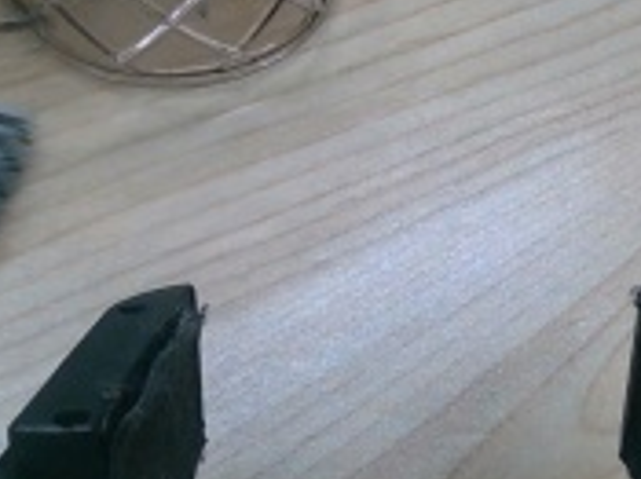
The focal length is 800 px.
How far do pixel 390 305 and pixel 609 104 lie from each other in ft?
0.222

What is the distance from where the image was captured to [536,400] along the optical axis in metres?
0.127

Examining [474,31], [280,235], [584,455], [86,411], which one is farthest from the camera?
[474,31]

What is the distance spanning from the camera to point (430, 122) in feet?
0.522

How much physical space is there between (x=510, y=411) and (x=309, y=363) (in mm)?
33

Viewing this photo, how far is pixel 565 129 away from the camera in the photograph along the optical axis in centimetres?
16.0

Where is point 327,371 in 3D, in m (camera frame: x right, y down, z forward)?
(0.001, 0.021, 0.128)

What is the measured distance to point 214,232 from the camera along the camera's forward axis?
0.142m

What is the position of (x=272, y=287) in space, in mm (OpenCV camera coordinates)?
(-8, 8, 136)

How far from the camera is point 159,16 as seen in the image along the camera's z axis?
0.482ft

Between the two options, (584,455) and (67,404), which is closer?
(67,404)

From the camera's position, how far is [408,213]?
146 mm

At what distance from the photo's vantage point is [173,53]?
0.154 metres

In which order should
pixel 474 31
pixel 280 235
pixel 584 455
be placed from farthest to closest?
pixel 474 31 → pixel 280 235 → pixel 584 455

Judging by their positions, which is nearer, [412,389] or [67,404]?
[67,404]

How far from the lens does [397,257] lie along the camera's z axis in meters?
0.141

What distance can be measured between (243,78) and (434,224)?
50 mm

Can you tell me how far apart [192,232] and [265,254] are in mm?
14

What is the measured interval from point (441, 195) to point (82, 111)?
71 mm

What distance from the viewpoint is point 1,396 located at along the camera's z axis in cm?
12.3

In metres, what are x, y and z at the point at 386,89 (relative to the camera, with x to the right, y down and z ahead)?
(0.013, -0.030, 0.163)

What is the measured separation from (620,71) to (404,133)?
51 mm
